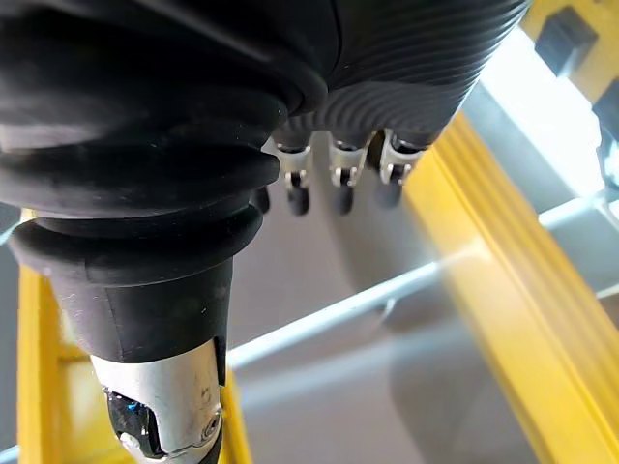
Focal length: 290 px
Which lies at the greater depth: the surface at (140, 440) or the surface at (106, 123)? the surface at (140, 440)
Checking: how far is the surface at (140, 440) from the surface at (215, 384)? approx. 30 mm
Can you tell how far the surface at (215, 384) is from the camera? approx. 100 mm
